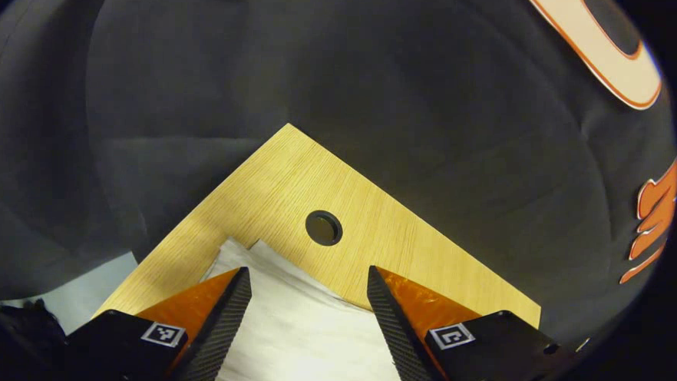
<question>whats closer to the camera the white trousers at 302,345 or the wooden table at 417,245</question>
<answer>The white trousers</answer>
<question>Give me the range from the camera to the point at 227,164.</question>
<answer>~0.43m</answer>
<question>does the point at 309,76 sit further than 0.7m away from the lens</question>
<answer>No</answer>
